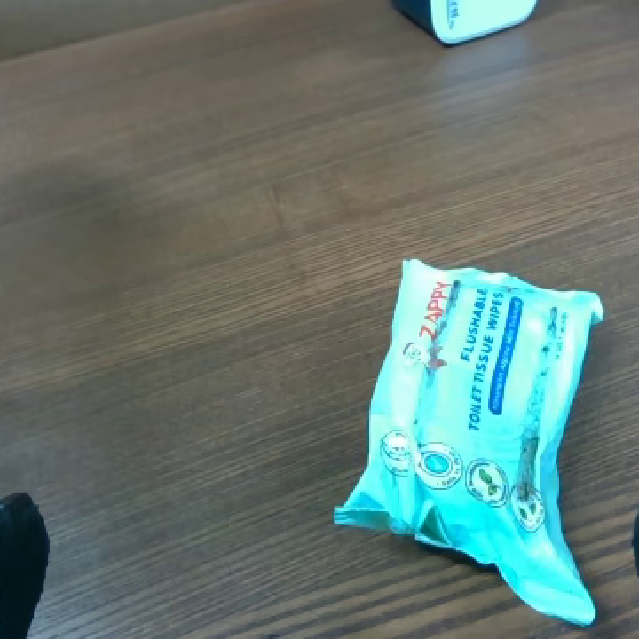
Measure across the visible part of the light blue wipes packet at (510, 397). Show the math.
Actual size: about 9.2 cm
Endpoints: (468, 552), (540, 289)
Size in the image = sqrt((540 - 468)^2 + (552 - 289)^2) = 273 px
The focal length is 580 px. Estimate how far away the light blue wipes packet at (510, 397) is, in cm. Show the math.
Distance from the camera = focal length * actual size / size in the image = 580 * 9.2 / 273 = 19.5 cm
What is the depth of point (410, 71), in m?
0.40
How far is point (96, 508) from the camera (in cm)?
21.4
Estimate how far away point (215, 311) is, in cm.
27.2
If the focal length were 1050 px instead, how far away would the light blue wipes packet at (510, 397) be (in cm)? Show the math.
Distance from the camera = focal length * actual size / size in the image = 1050 * 9.2 / 273 = 35.4 cm
